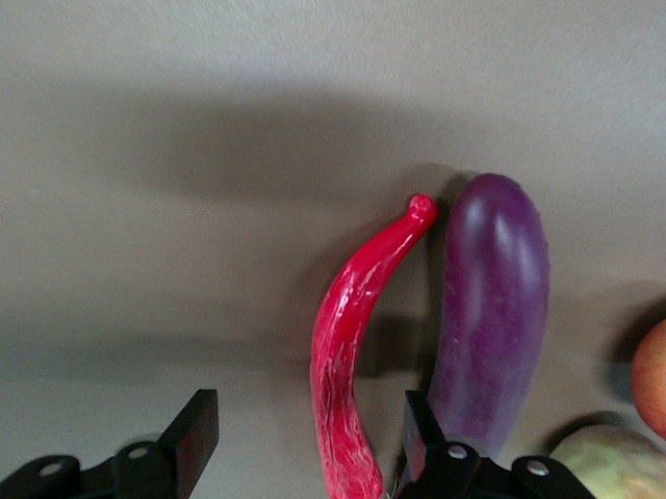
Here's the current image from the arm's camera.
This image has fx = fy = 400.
For alignment with the red chili pepper at (354, 352), how much vertical motion in the tool frame does the gripper need?
(A) up 0.022 m (B) down 0.022 m
A
Relative to the hand, does the eggplant at (494, 311) fall on the left or right?
(A) left (B) right
B
My fingers vs the red chili pepper at (354, 352): how far apart, left to right, in m?
right 0.018 m
How far back from the lens is the eggplant at (494, 311)?
(A) 0.150 m (B) 0.290 m
A
From the camera, how far is the red chili pepper at (354, 352)?
(A) 0.165 m (B) 0.114 m
A
I'd like to know the vertical offset, gripper frame, from my fingers' line to the eggplant at (494, 311).
(A) down 0.042 m (B) up 0.042 m
B
